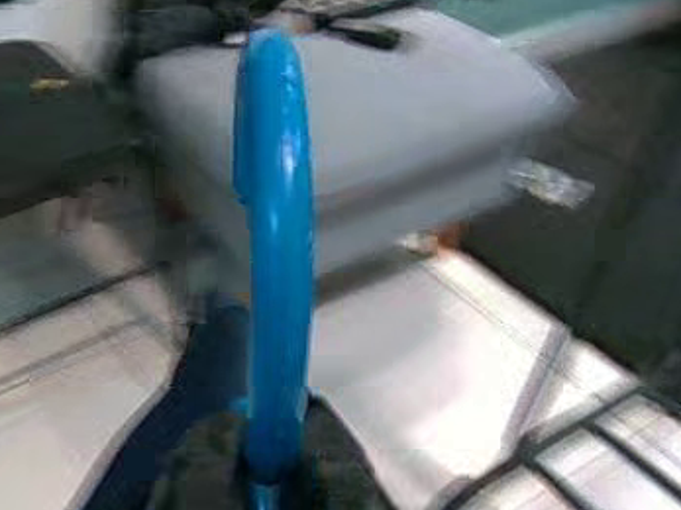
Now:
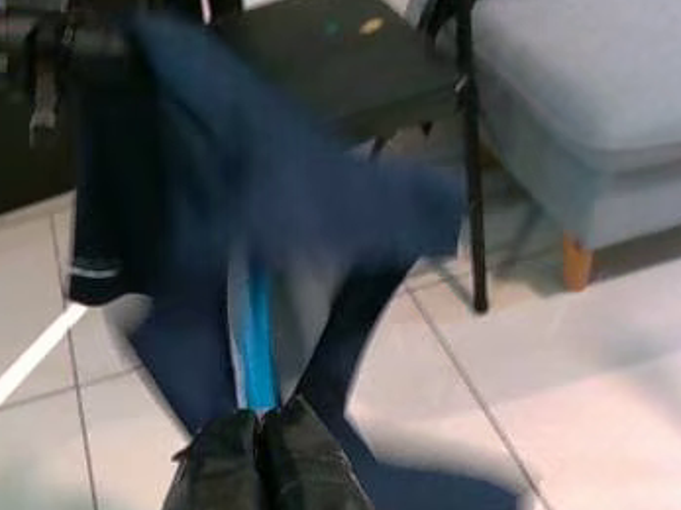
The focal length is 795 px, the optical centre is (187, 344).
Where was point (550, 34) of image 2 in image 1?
[214, 93]
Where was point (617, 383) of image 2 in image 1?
hidden
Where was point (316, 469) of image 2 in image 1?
on the gripper
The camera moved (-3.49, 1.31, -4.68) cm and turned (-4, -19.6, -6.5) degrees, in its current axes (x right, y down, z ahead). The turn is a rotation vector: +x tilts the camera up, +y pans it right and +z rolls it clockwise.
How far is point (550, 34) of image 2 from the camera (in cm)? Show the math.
Match in image 1: (214, 93)
Lens distortion: small
Corrected for the turn = (214, 93) rotated by (4, 19.6, 6.5) degrees = (541, 28)
Disparity in x = 541 - 550 = -9 px, too small to triangulate
Depth ~ 101.3 cm
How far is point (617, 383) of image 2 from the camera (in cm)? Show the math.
Match in image 1: hidden, so can't triangulate
Depth ~ 106.2 cm
